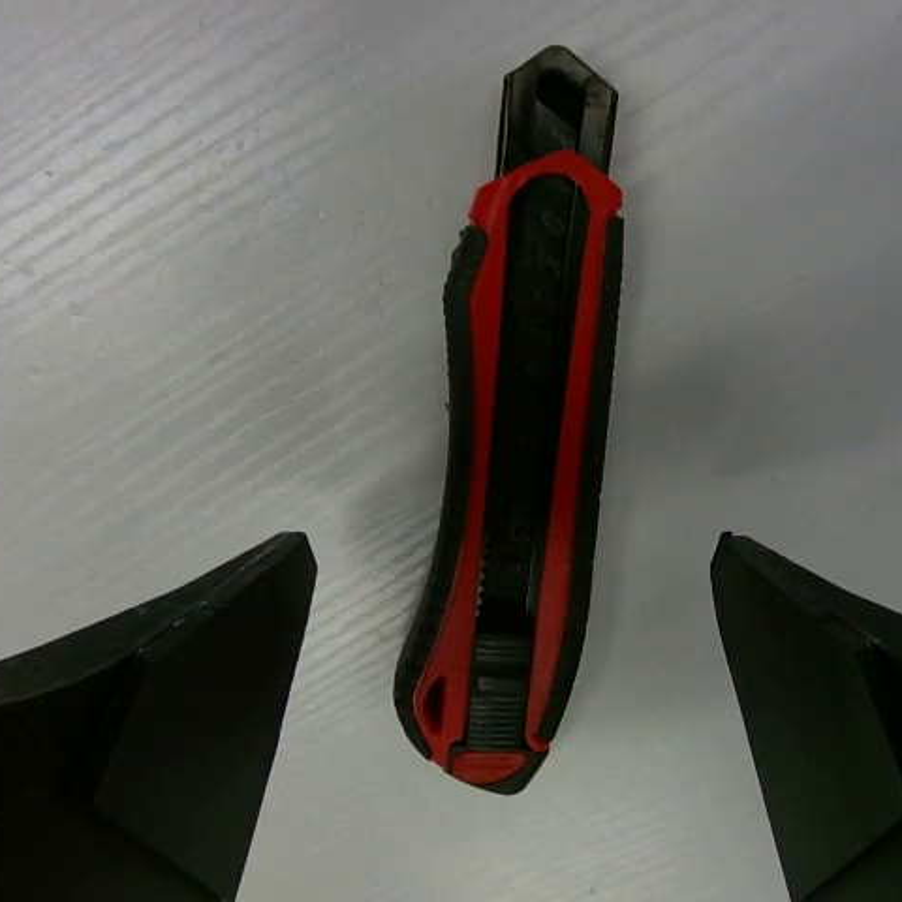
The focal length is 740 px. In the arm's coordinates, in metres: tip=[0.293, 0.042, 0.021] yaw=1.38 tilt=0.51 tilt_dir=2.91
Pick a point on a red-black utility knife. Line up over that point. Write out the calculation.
Red-black utility knife: pixel (487, 666)
Going straight down, the gripper lands at: (508, 539)
Gap right in the picture ≈ -0.005 m
Gap up in the picture ≈ -0.028 m
Picture right, in the arm's axes = (cos(yaw), sin(yaw)) = (cos(1.38), sin(1.38)) = (0.190, 0.982)
Picture up, in the arm's axes = (-sin(yaw), cos(yaw)) = (-0.982, 0.190)
Move = gap right * picture right + gap up * picture up = -0.005 * (0.190, 0.982) + (-0.028) * (-0.982, 0.190) = (0.027, -0.010) m
Goal = tip + move = (0.293, 0.042) + (0.027, -0.010) = (0.320, 0.032) m
Length of the move = sqrt(0.027^2 + (-0.010)^2) = 0.029 m
Lined up before the move (within 0.02 m)? 0.029 >= 0.02, so no
